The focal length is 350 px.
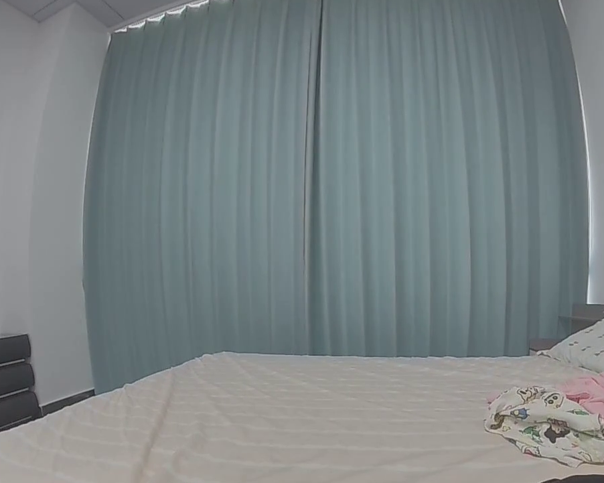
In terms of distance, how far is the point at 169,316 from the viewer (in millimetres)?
2218

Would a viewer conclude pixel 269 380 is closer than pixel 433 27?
Yes

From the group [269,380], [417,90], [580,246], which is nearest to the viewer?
[269,380]

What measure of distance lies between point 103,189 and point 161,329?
1.12 meters

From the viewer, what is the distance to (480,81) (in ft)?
6.34

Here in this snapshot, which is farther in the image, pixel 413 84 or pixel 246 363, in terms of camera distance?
pixel 413 84

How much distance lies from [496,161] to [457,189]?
0.983 feet

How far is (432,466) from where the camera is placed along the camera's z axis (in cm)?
45.1

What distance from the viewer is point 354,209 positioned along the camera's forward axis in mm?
2001

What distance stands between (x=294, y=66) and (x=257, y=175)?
747mm

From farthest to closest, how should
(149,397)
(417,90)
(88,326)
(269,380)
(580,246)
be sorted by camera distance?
(88,326)
(417,90)
(580,246)
(269,380)
(149,397)

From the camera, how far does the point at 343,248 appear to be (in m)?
1.98

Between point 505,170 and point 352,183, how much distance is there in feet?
2.90

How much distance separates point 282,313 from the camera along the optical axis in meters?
2.01

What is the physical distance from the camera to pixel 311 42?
2229 mm

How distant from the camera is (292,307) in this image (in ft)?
6.55

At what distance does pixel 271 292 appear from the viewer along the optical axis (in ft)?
6.71

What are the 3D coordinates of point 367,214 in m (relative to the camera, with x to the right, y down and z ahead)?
(0.360, -0.160, 1.979)

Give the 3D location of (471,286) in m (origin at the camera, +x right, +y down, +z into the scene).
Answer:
(0.932, 0.216, 1.776)

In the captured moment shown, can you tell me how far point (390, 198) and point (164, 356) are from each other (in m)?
1.74

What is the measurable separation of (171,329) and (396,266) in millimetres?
1476

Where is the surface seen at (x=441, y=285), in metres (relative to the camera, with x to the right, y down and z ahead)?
(0.765, 0.218, 1.819)

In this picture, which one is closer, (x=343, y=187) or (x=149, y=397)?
(x=149, y=397)
